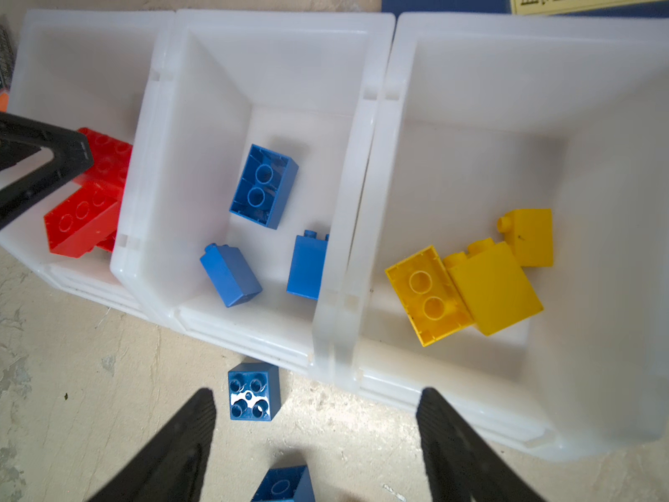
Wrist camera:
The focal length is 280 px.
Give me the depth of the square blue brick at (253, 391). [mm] 195 mm
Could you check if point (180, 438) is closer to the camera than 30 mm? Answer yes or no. no
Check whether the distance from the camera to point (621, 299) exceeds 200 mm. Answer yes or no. no
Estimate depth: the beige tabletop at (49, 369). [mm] 255 mm
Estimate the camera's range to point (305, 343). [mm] 170 mm
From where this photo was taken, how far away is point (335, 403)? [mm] 207 mm
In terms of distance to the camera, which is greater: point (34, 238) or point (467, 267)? point (34, 238)
